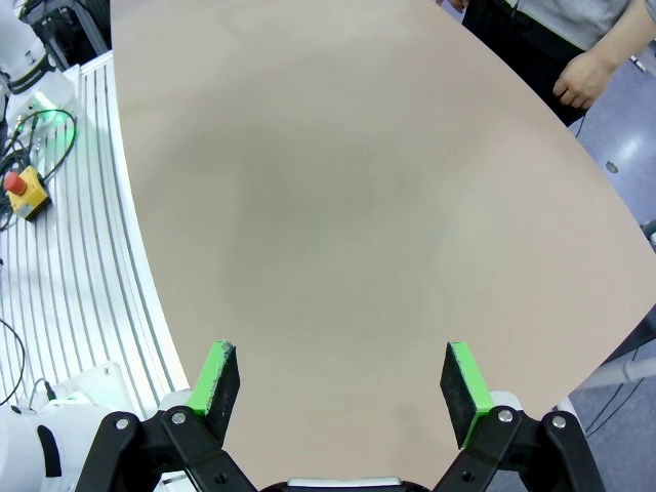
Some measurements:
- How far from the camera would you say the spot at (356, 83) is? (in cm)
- ~48.3 cm
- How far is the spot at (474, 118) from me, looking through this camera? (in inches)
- ~18.0 in
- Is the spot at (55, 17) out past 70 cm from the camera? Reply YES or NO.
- YES
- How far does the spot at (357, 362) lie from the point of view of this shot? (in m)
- ~0.347 m
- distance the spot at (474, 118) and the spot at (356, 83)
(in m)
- ~0.171 m
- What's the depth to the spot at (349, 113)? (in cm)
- ~46.1 cm
